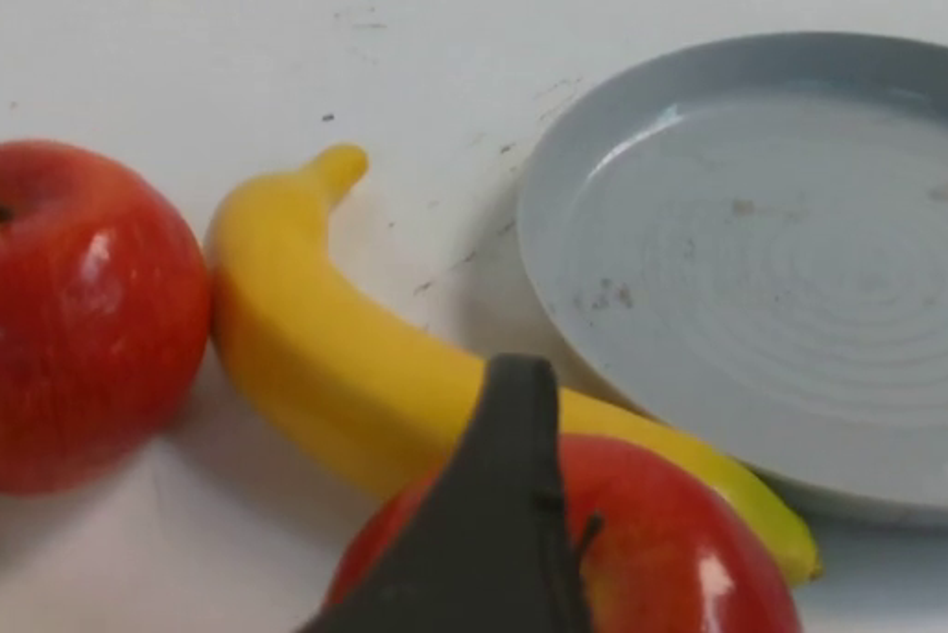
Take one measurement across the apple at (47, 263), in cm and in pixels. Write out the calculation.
Real span ≈ 7.9 cm
Endpoints: (47, 141), (47, 491)
Span in the image = 491 - 141 = 350 px
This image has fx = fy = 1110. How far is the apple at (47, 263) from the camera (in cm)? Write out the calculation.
Depth = focal length × real span / span in the image = 1110 × 7.9 / 350 = 25.1 cm
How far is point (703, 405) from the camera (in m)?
0.27
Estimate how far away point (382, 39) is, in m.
0.41
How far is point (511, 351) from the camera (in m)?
0.29
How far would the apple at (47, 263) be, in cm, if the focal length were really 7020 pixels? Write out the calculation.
Depth = focal length × real span / span in the image = 7020 × 7.9 / 350 = 158.5 cm
